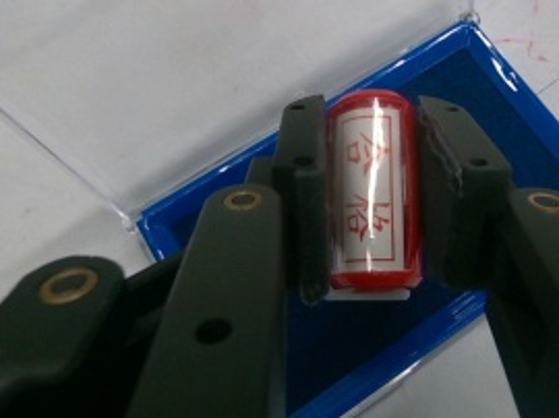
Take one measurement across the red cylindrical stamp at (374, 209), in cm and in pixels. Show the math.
Physical span ≈ 4.9 cm
Endpoints: (374, 90), (374, 299)
Apparent span = 299 − 90 = 209 px
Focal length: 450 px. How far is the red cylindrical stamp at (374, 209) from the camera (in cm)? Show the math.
Depth = focal length × physical span / apparent span = 450 × 4.9 / 209 = 10.6 cm
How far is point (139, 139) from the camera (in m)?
0.163
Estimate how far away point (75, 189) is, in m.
0.158
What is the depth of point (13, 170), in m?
0.160
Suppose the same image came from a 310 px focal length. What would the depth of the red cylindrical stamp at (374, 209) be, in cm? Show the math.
Depth = focal length × physical span / apparent span = 310 × 4.9 / 209 = 7.3 cm
